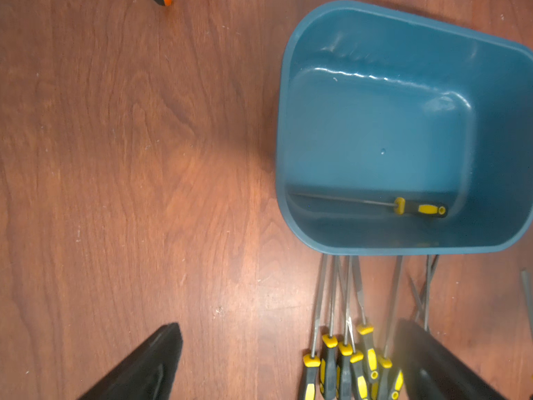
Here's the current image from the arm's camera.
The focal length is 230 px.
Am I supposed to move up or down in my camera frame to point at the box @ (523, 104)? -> up
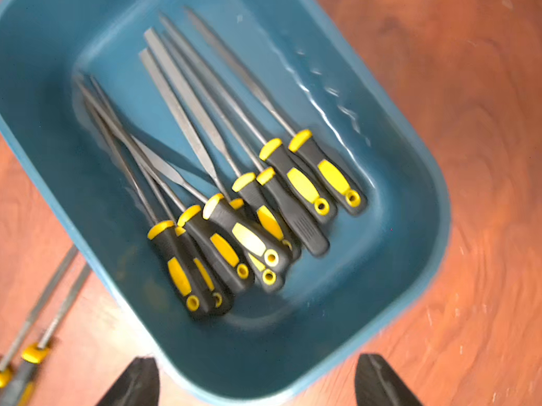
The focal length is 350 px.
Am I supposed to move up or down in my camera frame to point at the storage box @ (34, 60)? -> up
